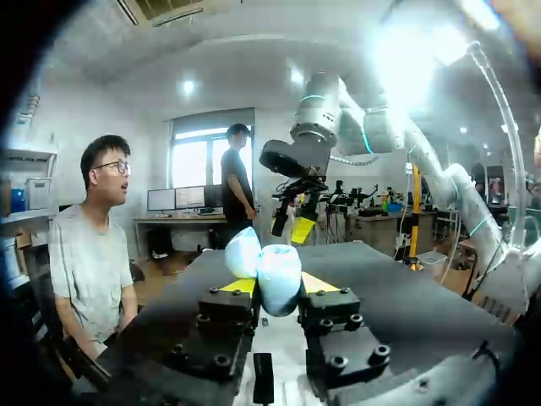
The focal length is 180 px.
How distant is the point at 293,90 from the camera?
2227 mm

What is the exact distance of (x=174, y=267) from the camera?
203.7cm

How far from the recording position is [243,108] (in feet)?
8.76

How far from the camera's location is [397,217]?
1450 millimetres

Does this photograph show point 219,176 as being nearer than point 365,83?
No

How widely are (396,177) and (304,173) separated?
325.7 cm

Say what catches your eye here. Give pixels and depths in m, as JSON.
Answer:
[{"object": "earbud case", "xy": [274, 274], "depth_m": 0.098}]

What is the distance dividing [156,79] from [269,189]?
94.49 inches

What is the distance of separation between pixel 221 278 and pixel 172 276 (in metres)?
1.94

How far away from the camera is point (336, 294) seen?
8.0 centimetres

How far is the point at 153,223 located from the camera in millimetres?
2328

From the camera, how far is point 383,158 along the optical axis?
270.3 cm

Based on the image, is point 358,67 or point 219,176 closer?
point 358,67

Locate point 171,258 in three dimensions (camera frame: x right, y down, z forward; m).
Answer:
(-1.678, 0.804, 2.336)

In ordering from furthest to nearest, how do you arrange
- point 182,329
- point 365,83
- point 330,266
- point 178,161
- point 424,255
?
point 178,161, point 365,83, point 424,255, point 330,266, point 182,329

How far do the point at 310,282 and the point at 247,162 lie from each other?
279.2 cm

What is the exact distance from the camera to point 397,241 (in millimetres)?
1439

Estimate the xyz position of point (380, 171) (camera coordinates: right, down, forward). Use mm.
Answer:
(1796, -626, 2717)
